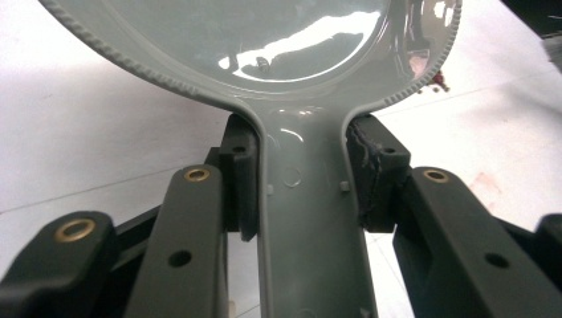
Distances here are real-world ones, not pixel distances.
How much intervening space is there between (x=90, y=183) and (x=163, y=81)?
0.11m

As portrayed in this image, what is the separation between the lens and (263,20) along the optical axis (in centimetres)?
12.7

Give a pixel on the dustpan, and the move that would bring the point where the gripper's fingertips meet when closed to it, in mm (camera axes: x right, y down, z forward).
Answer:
(265,40), offset (-11, -48, 19)

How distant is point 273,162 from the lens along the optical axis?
0.311 feet

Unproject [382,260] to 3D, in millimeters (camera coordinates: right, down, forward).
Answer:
(69, 68, 194)

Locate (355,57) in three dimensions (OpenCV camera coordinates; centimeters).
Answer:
(3.5, -4.7, 13.4)

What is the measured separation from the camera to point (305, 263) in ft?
0.28

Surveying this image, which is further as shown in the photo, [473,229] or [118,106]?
[118,106]

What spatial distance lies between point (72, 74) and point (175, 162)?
91mm

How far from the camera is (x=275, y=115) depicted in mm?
102

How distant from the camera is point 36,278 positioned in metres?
0.05

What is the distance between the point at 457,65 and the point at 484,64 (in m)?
0.06

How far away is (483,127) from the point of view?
12.20 inches

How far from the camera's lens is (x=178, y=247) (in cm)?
5.6

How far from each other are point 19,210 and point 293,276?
0.15m

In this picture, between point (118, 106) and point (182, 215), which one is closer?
point (182, 215)

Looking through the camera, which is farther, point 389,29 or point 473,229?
point 389,29

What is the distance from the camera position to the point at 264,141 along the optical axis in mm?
92
